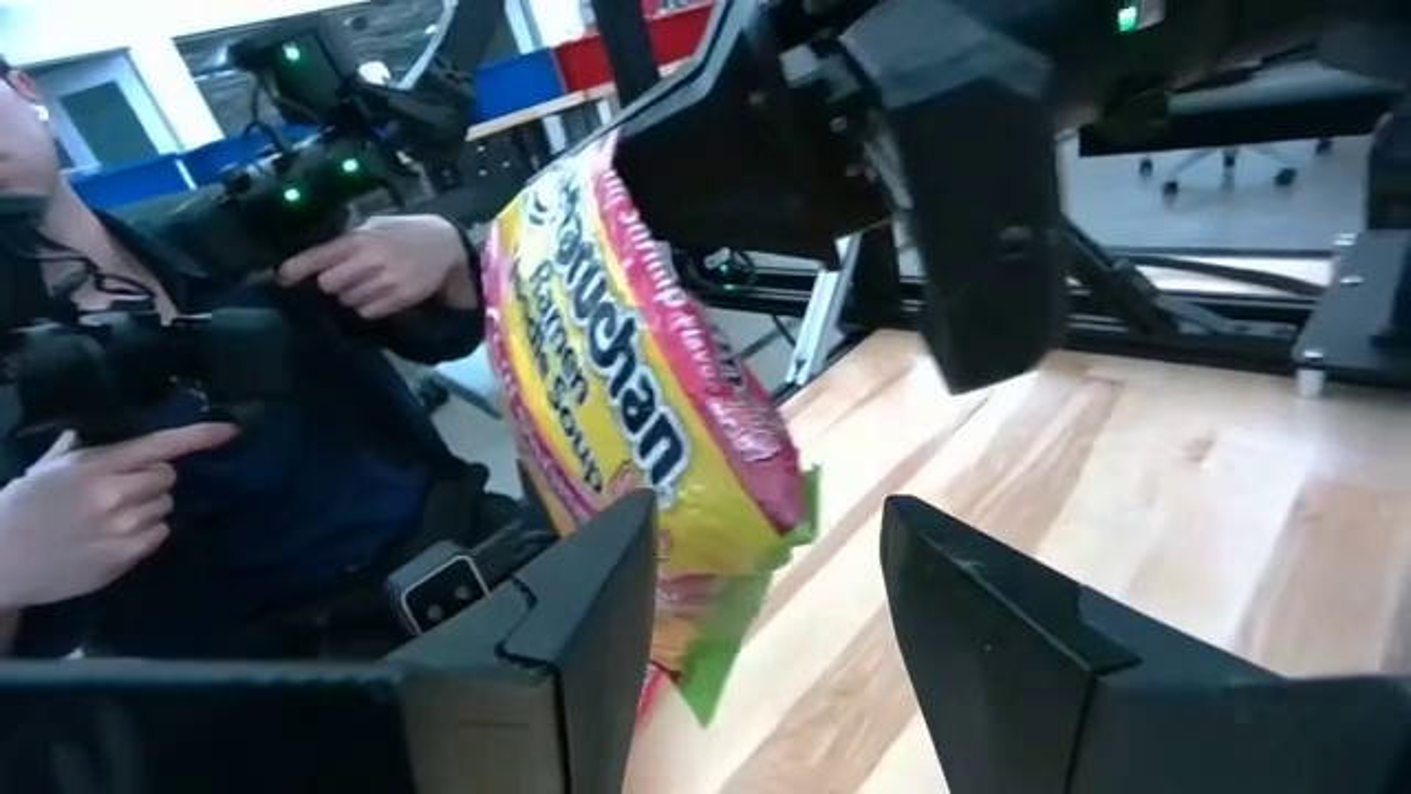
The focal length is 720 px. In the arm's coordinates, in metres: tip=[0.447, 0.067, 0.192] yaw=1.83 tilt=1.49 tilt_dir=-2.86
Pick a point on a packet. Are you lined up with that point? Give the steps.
Packet: pixel (640, 409)
Going straight down, the gripper lands at: (777, 533)
Error right in the picture ≈ -0.021 m
Error up in the picture ≈ 0.026 m
Picture right, in the arm's axes = (cos(yaw), sin(yaw)) = (cos(1.83), sin(1.83)) = (-0.256, 0.967)
Picture up, in the arm's axes = (-sin(yaw), cos(yaw)) = (-0.967, -0.256)
Move = error right × picture right + error up × picture up = -0.021 × (-0.256, 0.967) + 0.026 × (-0.967, -0.256) = (-0.020, -0.027) m
New position = tip + move = (0.447, 0.067) + (-0.020, -0.027) = (0.427, 0.040) m
Length of the move = √((-0.020)² + (-0.027)²) = 0.034 m
Lined up (within 0.02 m)? 0.034 ≥ 0.02, so no
